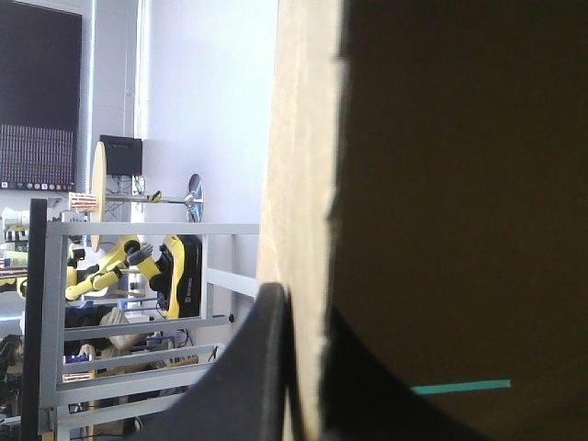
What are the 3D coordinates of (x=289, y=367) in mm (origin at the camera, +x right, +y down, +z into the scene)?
(0, 36, 96)

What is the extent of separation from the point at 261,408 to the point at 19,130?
4.579 metres

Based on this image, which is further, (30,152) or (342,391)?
(30,152)

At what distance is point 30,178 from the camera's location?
157.53 inches

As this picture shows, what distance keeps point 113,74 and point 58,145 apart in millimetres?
840

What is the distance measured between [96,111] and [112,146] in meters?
0.383

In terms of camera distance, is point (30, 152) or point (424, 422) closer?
point (424, 422)

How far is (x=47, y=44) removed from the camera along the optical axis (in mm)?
4048

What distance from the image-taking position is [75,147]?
417.3 centimetres

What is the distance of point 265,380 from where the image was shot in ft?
0.242

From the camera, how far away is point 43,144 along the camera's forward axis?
159.29 inches

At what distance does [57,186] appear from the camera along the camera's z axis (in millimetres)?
4103

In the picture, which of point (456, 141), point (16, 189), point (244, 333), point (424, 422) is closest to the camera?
point (424, 422)

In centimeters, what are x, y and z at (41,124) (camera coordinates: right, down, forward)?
(-218.3, -64.7, 403.4)

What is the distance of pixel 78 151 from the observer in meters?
4.187

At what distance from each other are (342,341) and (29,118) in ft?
15.004

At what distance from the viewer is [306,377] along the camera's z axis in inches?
3.20
